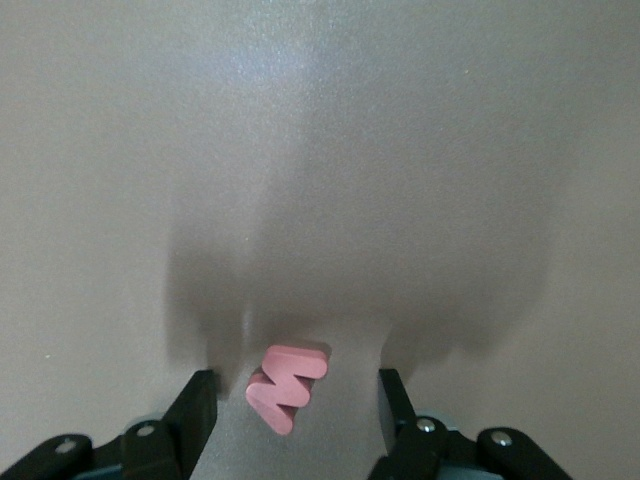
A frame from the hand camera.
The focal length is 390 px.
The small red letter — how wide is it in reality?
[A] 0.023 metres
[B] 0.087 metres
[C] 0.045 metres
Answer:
A
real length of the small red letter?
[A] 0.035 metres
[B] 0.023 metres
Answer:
A
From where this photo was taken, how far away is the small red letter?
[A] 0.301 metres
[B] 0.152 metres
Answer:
B
